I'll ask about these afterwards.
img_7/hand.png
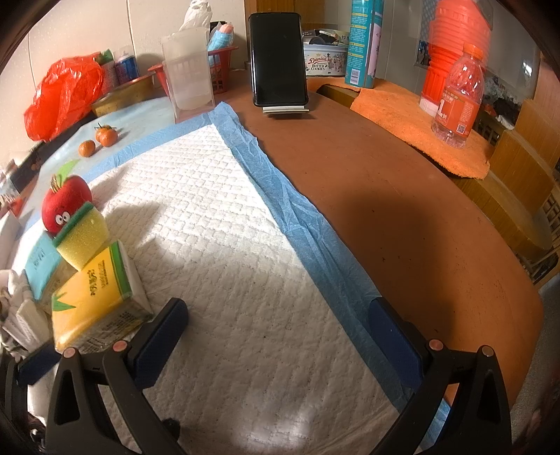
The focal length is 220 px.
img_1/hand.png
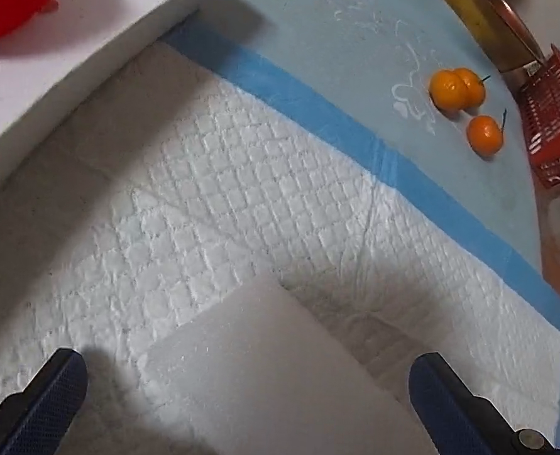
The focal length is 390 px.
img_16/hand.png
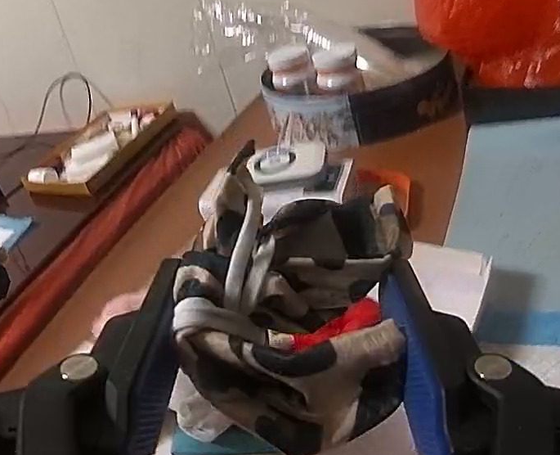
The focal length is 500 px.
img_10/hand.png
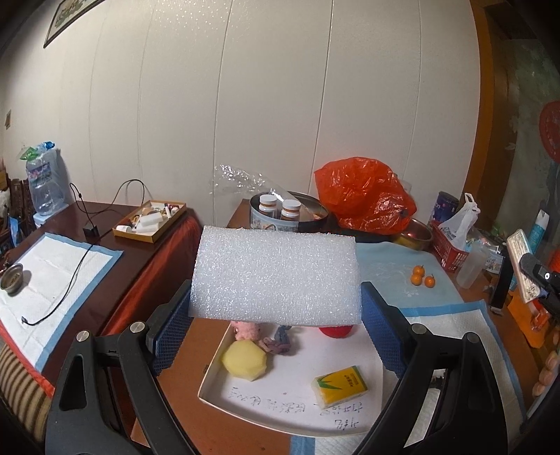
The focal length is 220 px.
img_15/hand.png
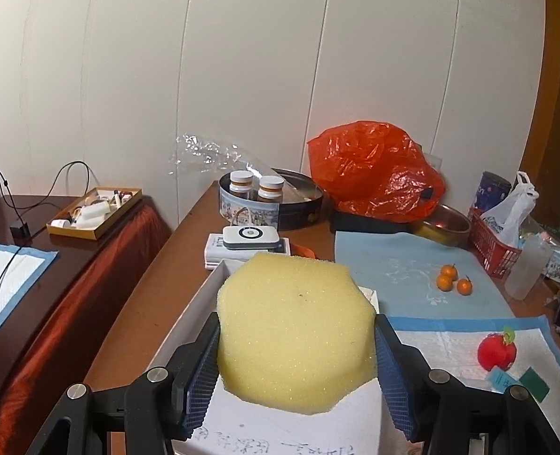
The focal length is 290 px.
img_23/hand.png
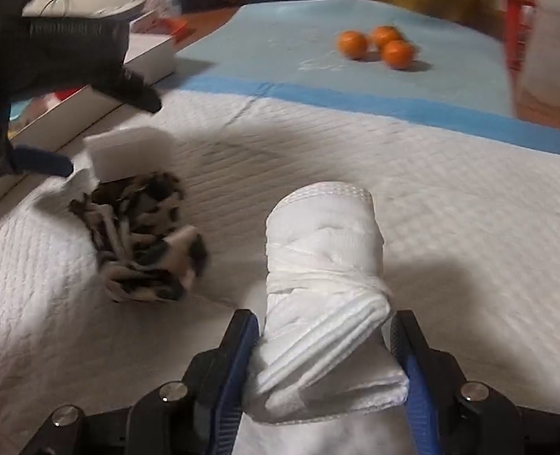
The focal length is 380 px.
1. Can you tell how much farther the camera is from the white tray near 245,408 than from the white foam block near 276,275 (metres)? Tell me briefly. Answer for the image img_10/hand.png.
By about 0.116 m.
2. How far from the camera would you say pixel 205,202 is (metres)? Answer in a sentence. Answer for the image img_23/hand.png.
Pixel 205,202 sits about 0.231 m away.
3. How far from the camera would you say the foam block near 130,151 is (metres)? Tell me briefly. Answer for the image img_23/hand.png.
0.188 m, roughly.
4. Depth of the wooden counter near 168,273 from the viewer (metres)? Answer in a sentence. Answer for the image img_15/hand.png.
Its depth is about 0.467 m.
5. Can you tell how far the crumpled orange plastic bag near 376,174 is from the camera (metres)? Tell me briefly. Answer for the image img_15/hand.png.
0.607 m or so.
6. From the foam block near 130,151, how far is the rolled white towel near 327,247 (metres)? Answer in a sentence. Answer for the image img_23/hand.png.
It comes to 0.130 m.
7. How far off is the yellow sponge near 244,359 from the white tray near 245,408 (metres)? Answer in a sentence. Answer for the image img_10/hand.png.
The distance is about 0.077 m.
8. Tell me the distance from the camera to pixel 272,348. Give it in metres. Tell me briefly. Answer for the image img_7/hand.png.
0.099 m.
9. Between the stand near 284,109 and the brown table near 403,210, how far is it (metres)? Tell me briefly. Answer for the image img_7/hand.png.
Estimated: 0.191 m.
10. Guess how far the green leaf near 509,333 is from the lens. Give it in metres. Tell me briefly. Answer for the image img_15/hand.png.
Close to 0.322 m.
